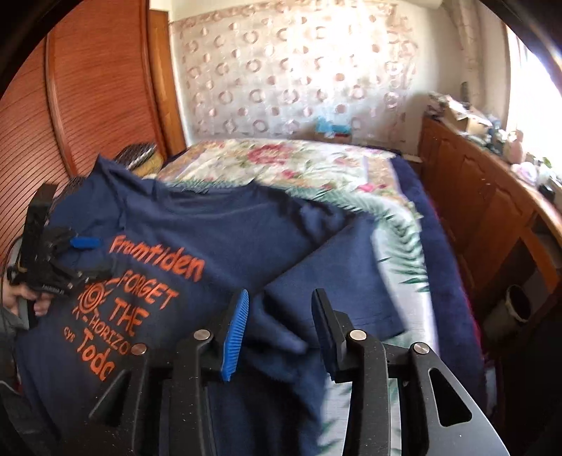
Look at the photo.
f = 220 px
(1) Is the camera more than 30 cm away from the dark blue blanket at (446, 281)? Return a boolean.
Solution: true
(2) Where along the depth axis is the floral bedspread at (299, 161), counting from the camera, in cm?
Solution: 110.1 cm
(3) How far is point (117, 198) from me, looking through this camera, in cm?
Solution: 32.9 cm
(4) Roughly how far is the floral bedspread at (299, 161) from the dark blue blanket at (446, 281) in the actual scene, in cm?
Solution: 88.9 cm
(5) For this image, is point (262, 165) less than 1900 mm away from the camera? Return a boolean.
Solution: true
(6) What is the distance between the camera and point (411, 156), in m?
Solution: 1.668 m
